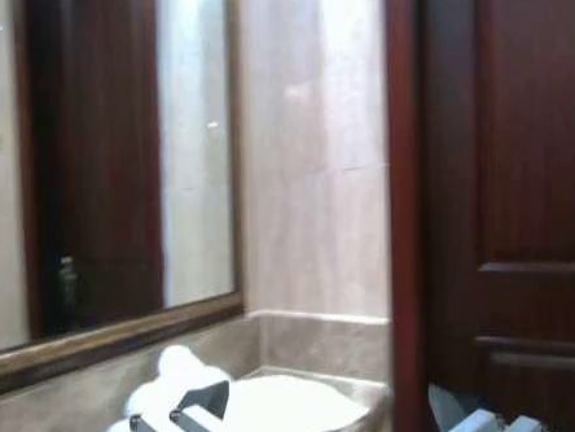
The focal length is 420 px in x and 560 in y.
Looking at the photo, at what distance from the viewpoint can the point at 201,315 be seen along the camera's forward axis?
968 millimetres

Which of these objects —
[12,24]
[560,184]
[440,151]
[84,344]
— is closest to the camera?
[84,344]

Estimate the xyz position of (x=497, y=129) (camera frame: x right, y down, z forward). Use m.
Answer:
(0.509, -0.158, 1.007)

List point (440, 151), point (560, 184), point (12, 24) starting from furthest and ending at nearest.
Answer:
point (12, 24) → point (440, 151) → point (560, 184)

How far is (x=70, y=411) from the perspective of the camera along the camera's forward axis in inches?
27.68

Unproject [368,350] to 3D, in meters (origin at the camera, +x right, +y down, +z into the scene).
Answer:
(0.203, 0.253, 1.039)

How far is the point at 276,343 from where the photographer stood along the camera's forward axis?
3.834 ft

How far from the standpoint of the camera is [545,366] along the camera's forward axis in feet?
3.10

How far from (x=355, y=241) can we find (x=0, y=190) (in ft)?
5.01

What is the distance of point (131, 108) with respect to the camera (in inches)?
60.83

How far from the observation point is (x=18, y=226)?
1707mm

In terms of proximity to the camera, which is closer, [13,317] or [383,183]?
[383,183]

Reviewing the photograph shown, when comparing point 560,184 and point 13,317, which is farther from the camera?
point 13,317

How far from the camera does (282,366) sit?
45.47 inches

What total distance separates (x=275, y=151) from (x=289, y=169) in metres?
0.06

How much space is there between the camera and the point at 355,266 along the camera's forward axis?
1.08 metres

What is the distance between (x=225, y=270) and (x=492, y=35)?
85.6cm

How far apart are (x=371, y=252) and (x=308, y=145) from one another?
0.909 feet

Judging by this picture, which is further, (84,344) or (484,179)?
(484,179)

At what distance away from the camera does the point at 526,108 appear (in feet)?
3.21

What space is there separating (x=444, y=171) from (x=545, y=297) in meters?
0.33

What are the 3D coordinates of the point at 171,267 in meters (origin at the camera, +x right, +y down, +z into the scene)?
(-0.369, 0.125, 1.364)

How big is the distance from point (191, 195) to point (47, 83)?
83.6cm
